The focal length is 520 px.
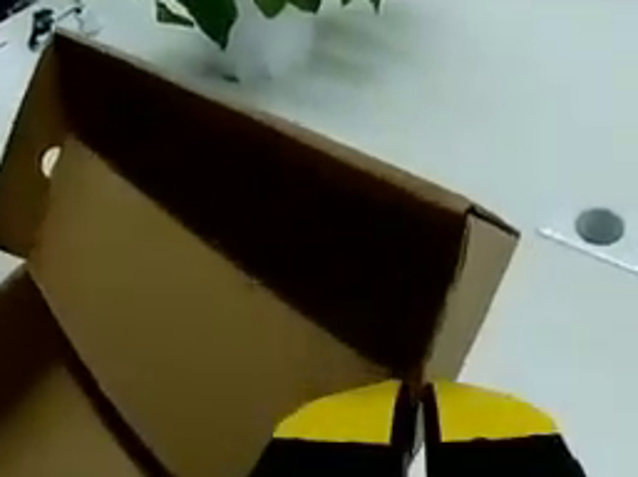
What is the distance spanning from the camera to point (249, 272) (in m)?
0.193

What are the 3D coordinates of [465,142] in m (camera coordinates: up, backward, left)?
(0.089, -0.471, -0.137)

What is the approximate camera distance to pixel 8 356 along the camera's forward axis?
0.340 metres

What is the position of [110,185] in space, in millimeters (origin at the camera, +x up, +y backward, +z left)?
(25, -263, 112)

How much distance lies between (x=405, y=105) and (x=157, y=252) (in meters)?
0.378

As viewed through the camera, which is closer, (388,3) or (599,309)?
(599,309)

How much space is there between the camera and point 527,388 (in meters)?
0.295

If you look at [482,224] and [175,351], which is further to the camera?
[175,351]

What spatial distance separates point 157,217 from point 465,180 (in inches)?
11.32

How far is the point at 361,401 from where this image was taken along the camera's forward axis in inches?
4.16

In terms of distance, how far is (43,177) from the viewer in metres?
0.312

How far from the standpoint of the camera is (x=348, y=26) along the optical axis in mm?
710

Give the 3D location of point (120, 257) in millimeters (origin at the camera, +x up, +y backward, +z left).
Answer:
(-12, -247, 99)

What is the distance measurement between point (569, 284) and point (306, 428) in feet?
0.980

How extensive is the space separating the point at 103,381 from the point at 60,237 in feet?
0.321

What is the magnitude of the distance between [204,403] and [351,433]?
0.117 metres

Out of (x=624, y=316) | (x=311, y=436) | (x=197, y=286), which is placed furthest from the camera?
(x=624, y=316)

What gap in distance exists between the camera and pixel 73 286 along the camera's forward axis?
28.0cm

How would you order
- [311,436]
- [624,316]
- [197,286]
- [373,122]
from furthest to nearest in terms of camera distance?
[373,122]
[624,316]
[197,286]
[311,436]

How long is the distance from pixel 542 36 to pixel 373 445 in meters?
0.646

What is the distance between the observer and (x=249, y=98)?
0.611 meters

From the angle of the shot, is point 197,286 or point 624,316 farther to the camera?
point 624,316

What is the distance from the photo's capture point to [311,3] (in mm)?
550
